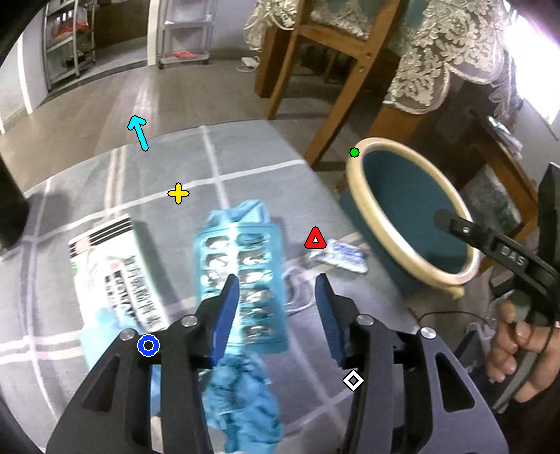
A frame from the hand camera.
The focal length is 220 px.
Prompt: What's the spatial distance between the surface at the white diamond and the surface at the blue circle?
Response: distance from the surface at the white diamond to the surface at the blue circle is roughly 16.2 cm

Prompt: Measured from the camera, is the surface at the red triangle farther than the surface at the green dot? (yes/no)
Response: no

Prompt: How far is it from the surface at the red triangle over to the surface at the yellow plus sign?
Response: The surface at the red triangle and the surface at the yellow plus sign are 14.6 cm apart.

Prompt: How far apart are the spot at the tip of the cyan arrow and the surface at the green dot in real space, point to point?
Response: Measured point to point, the spot at the tip of the cyan arrow and the surface at the green dot are 81.5 cm apart.

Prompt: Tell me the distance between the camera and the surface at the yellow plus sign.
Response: The distance between the camera and the surface at the yellow plus sign comes out to 20.4 cm.

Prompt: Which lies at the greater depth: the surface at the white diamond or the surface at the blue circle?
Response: Between the surface at the white diamond and the surface at the blue circle, the more distant from the lens is the surface at the white diamond.

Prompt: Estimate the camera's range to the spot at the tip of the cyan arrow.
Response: Looking through the camera, the spot at the tip of the cyan arrow is about 61.7 cm away.

